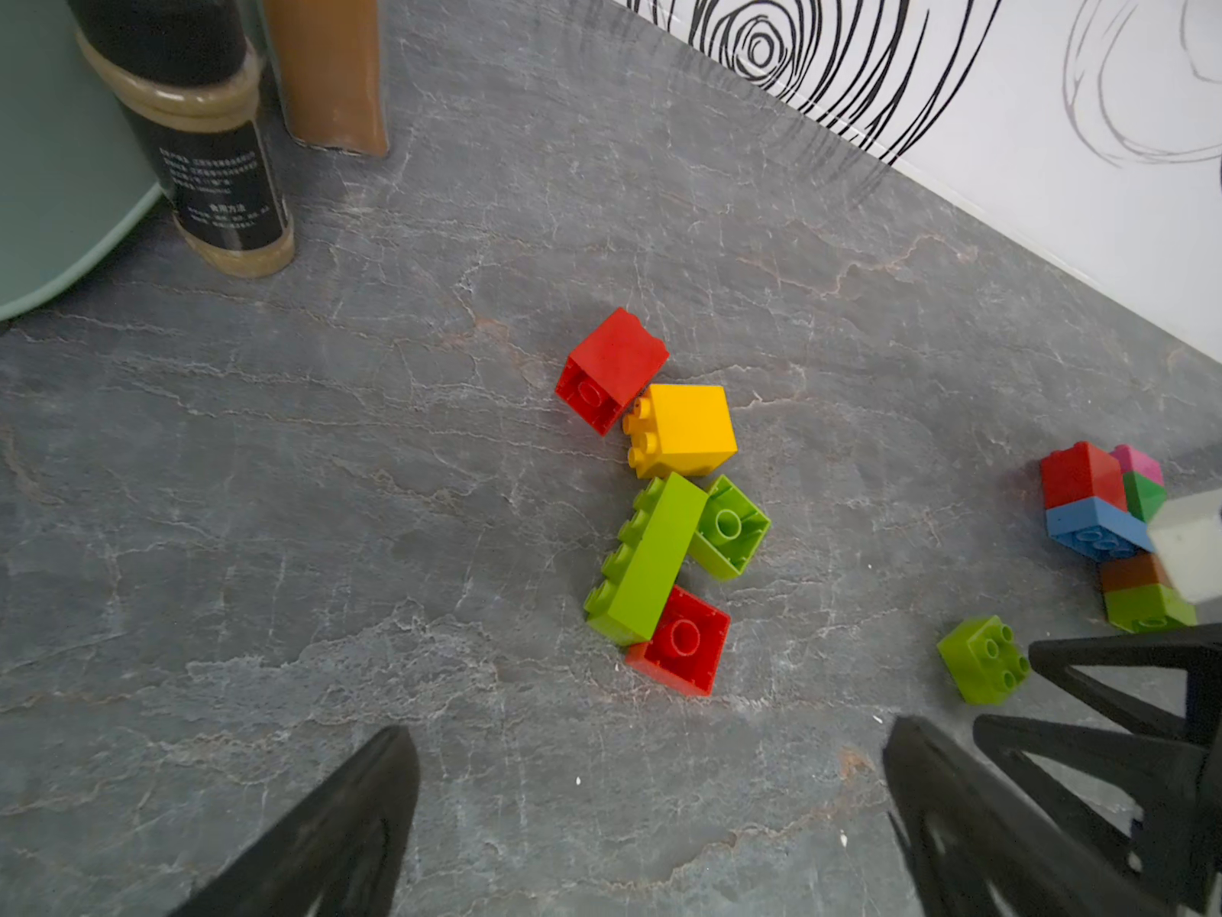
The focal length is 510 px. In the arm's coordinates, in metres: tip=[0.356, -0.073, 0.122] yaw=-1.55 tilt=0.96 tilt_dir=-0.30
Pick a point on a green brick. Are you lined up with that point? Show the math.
Green brick: at (628, 600)
Spot straight below the gripper: (520, 728)
Error right in the picture ~ 0.030 m
Error up in the picture ~ 0.041 m
Picture right, in the arm's axes = (cos(yaw), sin(yaw)) = (cos(-1.55), sin(-1.55)) = (0.021, -1.000)
Picture up, in the arm's axes = (-sin(yaw), cos(yaw)) = (1.000, 0.021)
Move = error right * picture right + error up * picture up = 0.030 * (0.021, -1.000) + 0.041 * (1.000, 0.021) = (0.042, -0.029) m
Goal = tip + move = (0.356, -0.073) + (0.042, -0.029) = (0.398, -0.102) m
Distance to move = sqrt(0.042**2 + (-0.029)**2) = 0.051 m
Lined up (within 0.02 m)? 0.051 >= 0.02, so no
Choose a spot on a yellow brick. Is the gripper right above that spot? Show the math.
Yellow brick: at (678, 422)
Spot straight below the gripper: (520, 728)
Error right in the picture ~ 0.052 m
Error up in the picture ~ 0.116 m
Picture right, in the arm's axes = (cos(yaw), sin(yaw)) = (cos(-1.55), sin(-1.55)) = (0.021, -1.000)
Picture up, in the arm's axes = (-sin(yaw), cos(yaw)) = (1.000, 0.021)
Move = error right * picture right + error up * picture up = 0.052 * (0.021, -1.000) + 0.116 * (1.000, 0.021) = (0.117, -0.050) m
Goal = tip + move = (0.356, -0.073) + (0.117, -0.050) = (0.473, -0.123) m
Distance to move = sqrt(0.117**2 + (-0.050)**2) = 0.127 m
Lined up (within 0.02 m)? 0.127 >= 0.02, so no
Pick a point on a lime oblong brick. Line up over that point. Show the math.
Lime oblong brick: at (989, 666)
Spot straight below the gripper: (520, 728)
Error right in the picture ~ 0.234 m
Error up in the picture ~ 0.023 m
Picture right, in the arm's axes = (cos(yaw), sin(yaw)) = (cos(-1.55), sin(-1.55)) = (0.021, -1.000)
Picture up, in the arm's axes = (-sin(yaw), cos(yaw)) = (1.000, 0.021)
Move = error right * picture right + error up * picture up = 0.234 * (0.021, -1.000) + 0.023 * (1.000, 0.021) = (0.028, -0.234) m
Goal = tip + move = (0.356, -0.073) + (0.028, -0.234) = (0.384, -0.307) m
Distance to move = sqrt(0.028**2 + (-0.234)**2) = 0.236 m
Already lined up (within 0.02 m)? 0.236 >= 0.02, so no
